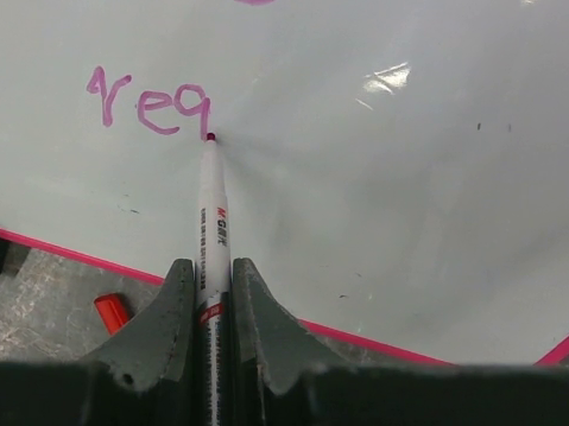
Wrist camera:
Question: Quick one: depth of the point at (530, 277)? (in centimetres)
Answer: Approx. 21.2 centimetres

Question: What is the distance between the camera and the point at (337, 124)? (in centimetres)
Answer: Approx. 17.8 centimetres

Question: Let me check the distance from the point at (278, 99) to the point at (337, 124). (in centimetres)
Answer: Approx. 2.2 centimetres

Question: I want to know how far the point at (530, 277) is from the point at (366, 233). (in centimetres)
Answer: Approx. 6.5 centimetres

